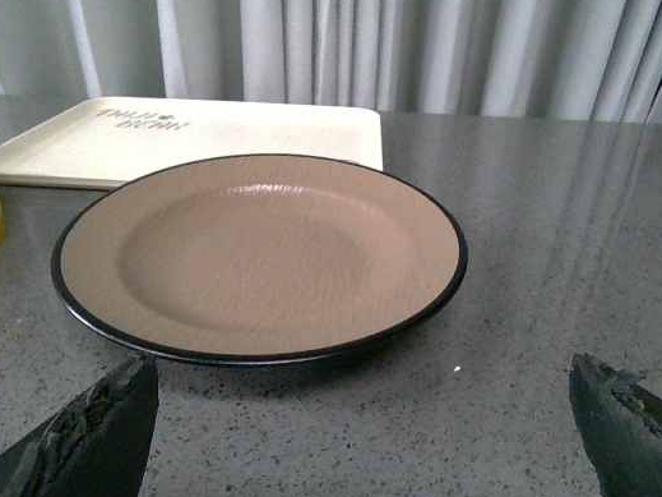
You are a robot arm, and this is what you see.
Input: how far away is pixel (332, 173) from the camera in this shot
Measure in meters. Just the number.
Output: 0.367
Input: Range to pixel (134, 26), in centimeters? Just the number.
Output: 68.9
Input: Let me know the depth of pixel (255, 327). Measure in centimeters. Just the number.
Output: 25.4
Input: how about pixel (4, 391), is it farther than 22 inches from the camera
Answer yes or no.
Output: No.
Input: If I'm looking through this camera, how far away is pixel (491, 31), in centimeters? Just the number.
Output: 67.4
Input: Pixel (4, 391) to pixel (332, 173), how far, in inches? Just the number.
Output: 9.4
